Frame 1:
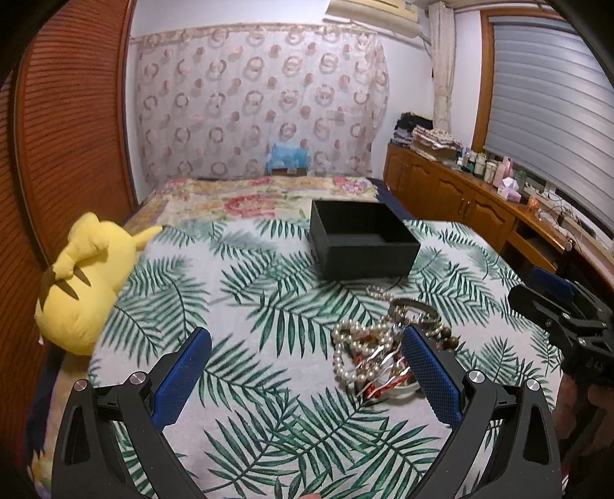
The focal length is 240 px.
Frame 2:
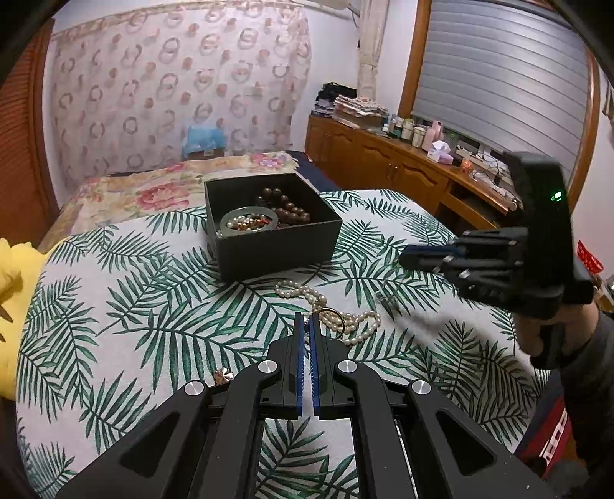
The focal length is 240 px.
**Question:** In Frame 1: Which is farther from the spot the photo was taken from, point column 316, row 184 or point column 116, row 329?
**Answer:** Point column 316, row 184.

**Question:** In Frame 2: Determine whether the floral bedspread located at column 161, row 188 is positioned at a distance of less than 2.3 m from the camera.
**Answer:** Yes.

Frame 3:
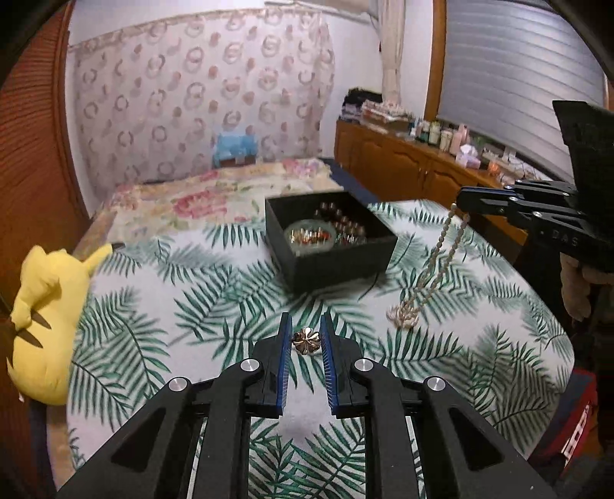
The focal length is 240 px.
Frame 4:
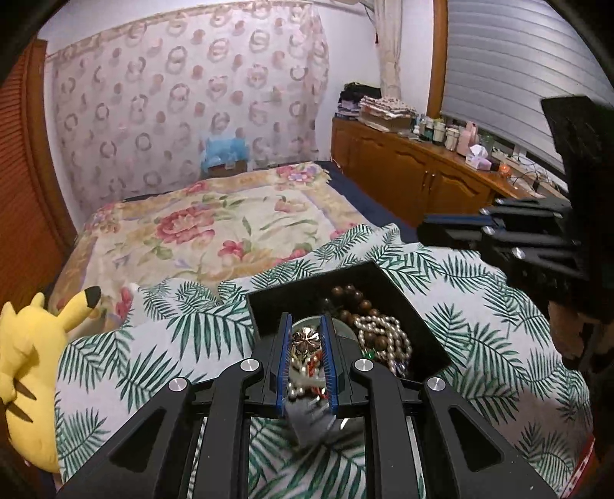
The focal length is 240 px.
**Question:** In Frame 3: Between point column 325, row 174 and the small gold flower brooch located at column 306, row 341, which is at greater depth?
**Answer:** Point column 325, row 174.

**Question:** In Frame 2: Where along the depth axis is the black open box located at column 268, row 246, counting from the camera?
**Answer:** 0.22 m.

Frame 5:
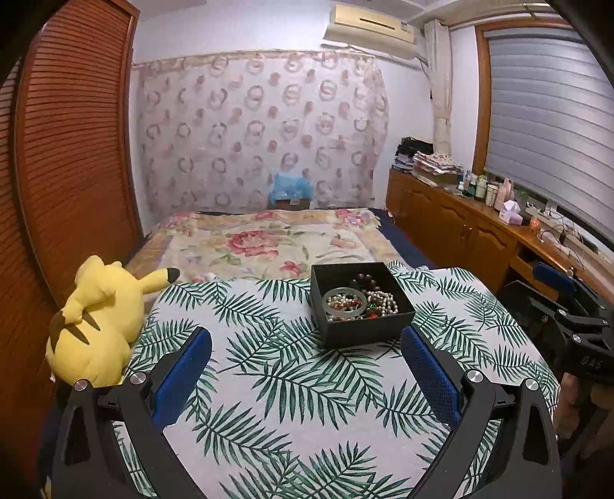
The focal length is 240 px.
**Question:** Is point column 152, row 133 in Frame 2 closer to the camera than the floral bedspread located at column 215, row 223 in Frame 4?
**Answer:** No.

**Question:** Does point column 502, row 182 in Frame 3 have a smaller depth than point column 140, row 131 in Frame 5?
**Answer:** Yes.

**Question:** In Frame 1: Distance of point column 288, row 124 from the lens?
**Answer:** 1.83 m.

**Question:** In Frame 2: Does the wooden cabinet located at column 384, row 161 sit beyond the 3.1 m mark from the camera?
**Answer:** No.

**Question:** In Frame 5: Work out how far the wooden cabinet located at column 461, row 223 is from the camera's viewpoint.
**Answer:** 1.32 m.

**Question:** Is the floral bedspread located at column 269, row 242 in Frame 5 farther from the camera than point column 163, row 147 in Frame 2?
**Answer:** No.

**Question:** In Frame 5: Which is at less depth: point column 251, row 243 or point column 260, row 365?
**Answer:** Point column 260, row 365.

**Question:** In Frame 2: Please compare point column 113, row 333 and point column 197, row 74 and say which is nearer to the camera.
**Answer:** Point column 113, row 333.

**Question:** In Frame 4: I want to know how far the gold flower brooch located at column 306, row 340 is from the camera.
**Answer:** 0.21 m.

